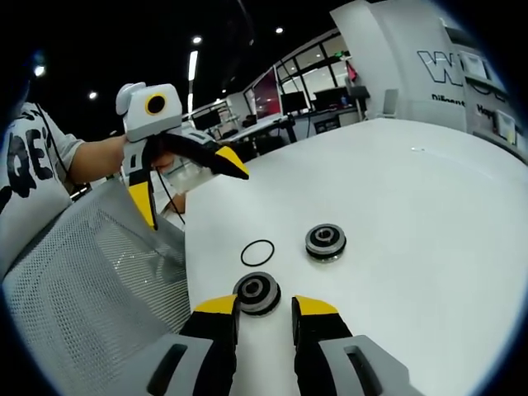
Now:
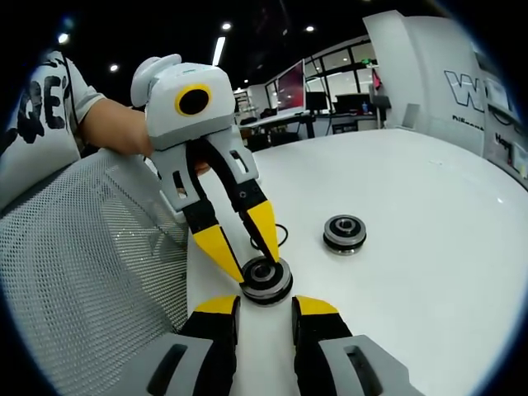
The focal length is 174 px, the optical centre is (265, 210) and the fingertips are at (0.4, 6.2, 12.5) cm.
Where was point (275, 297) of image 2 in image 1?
[266, 308]
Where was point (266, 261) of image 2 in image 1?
[255, 278]
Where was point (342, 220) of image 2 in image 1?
[321, 230]
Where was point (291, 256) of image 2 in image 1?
[278, 269]
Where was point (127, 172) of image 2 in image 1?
[120, 205]
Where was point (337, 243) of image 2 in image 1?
[319, 253]
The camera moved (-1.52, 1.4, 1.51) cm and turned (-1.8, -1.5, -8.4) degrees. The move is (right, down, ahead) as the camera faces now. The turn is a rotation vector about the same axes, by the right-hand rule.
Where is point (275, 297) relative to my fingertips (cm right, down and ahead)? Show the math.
Same point in image 1: (266, 308)
Lens distortion: too large to triangulate
Depth by eye ≈ 11.6 cm
Right of the camera ≈ 0.7 cm
Down from the camera ≈ 6.4 cm
From the fingertips = (right, down, depth) − fingertips = (0.7, 6.4, 11.6) − (0.4, 6.2, 12.5) = (0.3, 0.2, -0.9) cm
Between the fingers? yes
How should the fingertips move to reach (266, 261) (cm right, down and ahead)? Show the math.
Same point in image 1: (255, 278)
Lens distortion: too large to triangulate
Depth by eye ≈ 13.7 cm
Right of the camera = (x − centre x) × depth / focal length = (266 − 265) × 13.7 / 174 = 0.1 cm
Down from the camera = (y − centre y) × depth / focal length = (261 − 210) × 13.7 / 174 = 4.0 cm
From the fingertips = (right, down, depth) − fingertips = (0.1, 4.0, 13.7) − (0.4, 6.2, 12.5) = (-0.3, -2.2, 1.2) cm
Between the fingers? no
